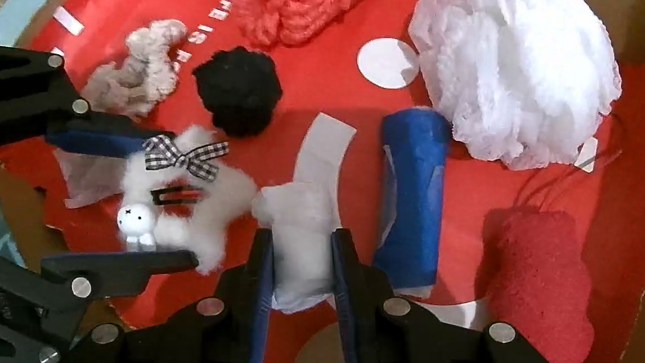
left or right: which way does the white cotton wad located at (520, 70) go to reach the black scrunchie? left
To end up at the black scrunchie, does the white cotton wad have to move farther from the camera or closer to it? farther
Does the black scrunchie have a width smaller than 20 millimetres? Reply YES or NO. NO.
